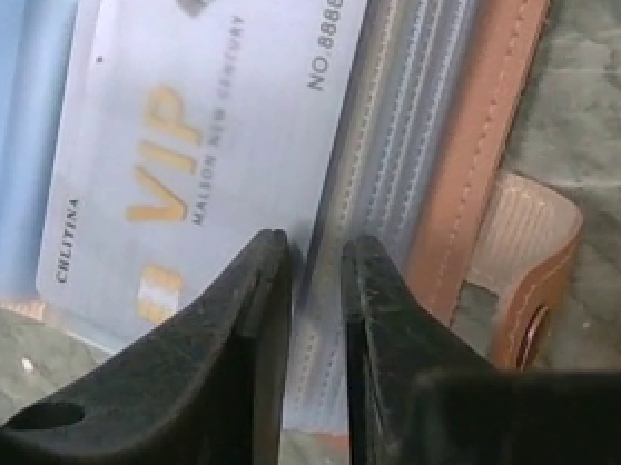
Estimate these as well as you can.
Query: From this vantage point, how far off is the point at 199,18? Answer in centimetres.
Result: 14.7 centimetres
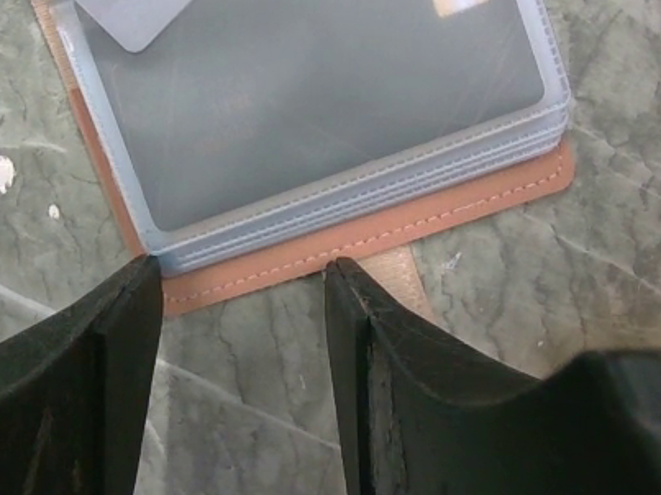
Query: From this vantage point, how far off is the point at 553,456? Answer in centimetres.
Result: 4.5 centimetres
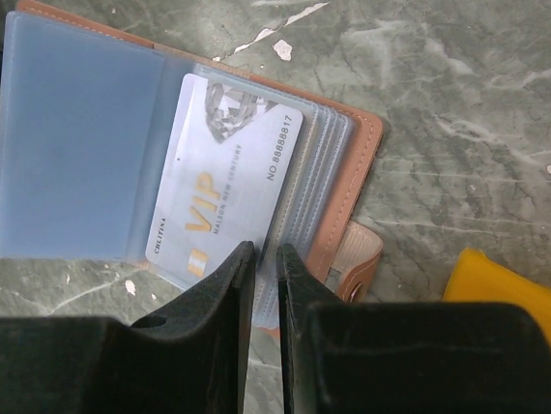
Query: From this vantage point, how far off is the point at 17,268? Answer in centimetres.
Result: 23.6 centimetres
